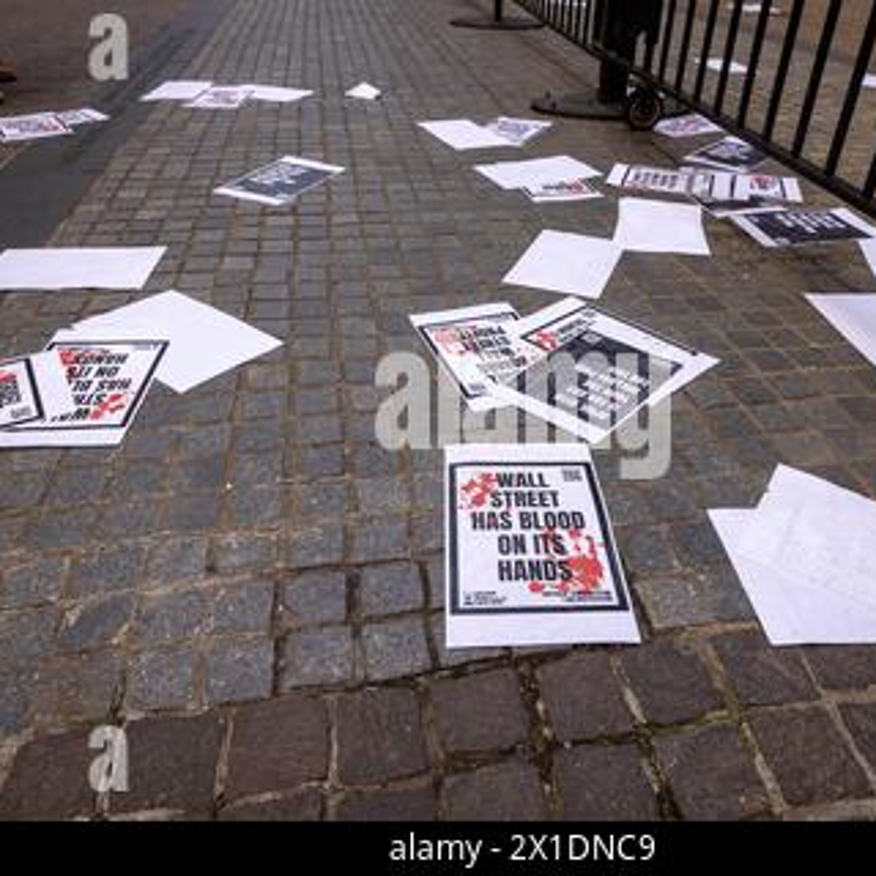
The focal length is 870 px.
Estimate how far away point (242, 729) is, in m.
0.818
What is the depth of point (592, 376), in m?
1.295
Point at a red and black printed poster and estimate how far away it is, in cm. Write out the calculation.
Location: (529, 548)
Opposite edges: (488, 444), (568, 641)
Span in the image = √((568 - 488)² + (641 - 444)²) = 213 px
True span ≈ 24.1 cm
Depth = focal length · true span / span in the image = 870 · 24.1 / 213 = 98.4 cm
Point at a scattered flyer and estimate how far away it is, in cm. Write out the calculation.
Location: (600, 376)
Opposite edges: (496, 395), (715, 359)
Span in the image = √((715 - 496)² + (395 - 359)²) = 222 px
True span ≈ 33.0 cm
Depth = focal length · true span / span in the image = 870 · 33.0 / 222 = 129.3 cm
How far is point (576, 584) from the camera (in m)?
0.959
